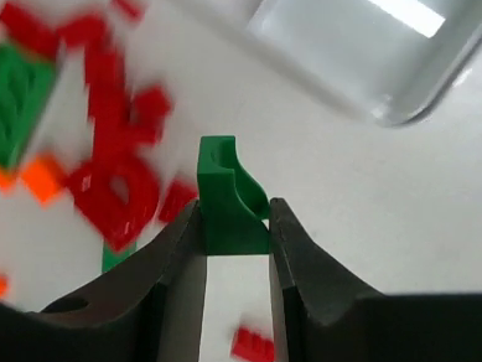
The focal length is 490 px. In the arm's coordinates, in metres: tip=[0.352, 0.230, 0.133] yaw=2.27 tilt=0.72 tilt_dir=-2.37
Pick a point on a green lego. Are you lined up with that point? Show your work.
Green lego: at (19, 81)
Spot straight below the gripper: (239, 209)
Gap right in the picture ≈ -0.121 m
Gap up in the picture ≈ 0.038 m
Picture right, in the arm's axes = (cos(yaw), sin(yaw)) = (cos(2.27), sin(2.27)) = (-0.644, 0.765)
Picture up, in the arm's axes = (-sin(yaw), cos(yaw)) = (-0.765, -0.644)
Move = gap right × picture right + gap up × picture up = -0.121 × (-0.644, 0.765) + 0.038 × (-0.765, -0.644) = (0.049, -0.117) m
New position = tip + move = (0.352, 0.230) + (0.049, -0.117) = (0.401, 0.113) m
Distance to move = √(0.049² + (-0.117)²) = 0.127 m
Lined up (within 0.02 m)? 0.127 ≥ 0.02, so no
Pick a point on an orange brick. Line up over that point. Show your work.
Orange brick: at (43, 174)
Spot straight below the gripper: (239, 209)
Gap right in the picture ≈ -0.110 m
Gap up in the picture ≈ -0.009 m (measured in the arm's xy plane; from this camera angle, the point appears above the landing spot)
Picture right, in the arm's axes = (cos(yaw), sin(yaw)) = (cos(2.27), sin(2.27)) = (-0.644, 0.765)
Picture up, in the arm's axes = (-sin(yaw), cos(yaw)) = (-0.765, -0.644)
Move = gap right × picture right + gap up × picture up = -0.110 × (-0.644, 0.765) + (-0.009) × (-0.765, -0.644) = (0.078, -0.078) m
New position = tip + move = (0.352, 0.230) + (0.078, -0.078) = (0.430, 0.152) m
Distance to move = √(0.078² + (-0.078)²) = 0.110 m
Lined up to begin with (within 0.02 m)? 0.110 ≥ 0.02, so no
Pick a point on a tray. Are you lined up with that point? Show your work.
Tray: at (382, 30)
Spot straight below the gripper: (239, 209)
Gap right in the picture ≈ 0.059 m
Gap up in the picture ≈ 0.060 m
Picture right, in the arm's axes = (cos(yaw), sin(yaw)) = (cos(2.27), sin(2.27)) = (-0.644, 0.765)
Picture up, in the arm's axes = (-sin(yaw), cos(yaw)) = (-0.765, -0.644)
Move = gap right × picture right + gap up × picture up = 0.059 × (-0.644, 0.765) + 0.060 × (-0.765, -0.644) = (-0.084, 0.006) m
New position = tip + move = (0.352, 0.230) + (-0.084, 0.006) = (0.268, 0.236) m
Distance to move = √((-0.084)² + 0.006²) = 0.084 m
Lined up (within 0.02 m)? 0.084 ≥ 0.02, so no
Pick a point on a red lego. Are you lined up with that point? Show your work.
Red lego: at (252, 347)
Spot straight below the gripper: (239, 209)
Gap right in the picture ≈ -0.004 m
Gap up in the picture ≈ -0.109 m
Picture right, in the arm's axes = (cos(yaw), sin(yaw)) = (cos(2.27), sin(2.27)) = (-0.644, 0.765)
Picture up, in the arm's axes = (-sin(yaw), cos(yaw)) = (-0.765, -0.644)
Move = gap right × picture right + gap up × picture up = -0.004 × (-0.644, 0.765) + (-0.109) × (-0.765, -0.644) = (0.086, 0.067) m
New position = tip + move = (0.352, 0.230) + (0.086, 0.067) = (0.438, 0.297) m
Distance to move = √(0.086² + 0.067²) = 0.109 m
Lined up (within 0.02 m)? 0.109 ≥ 0.02, so no
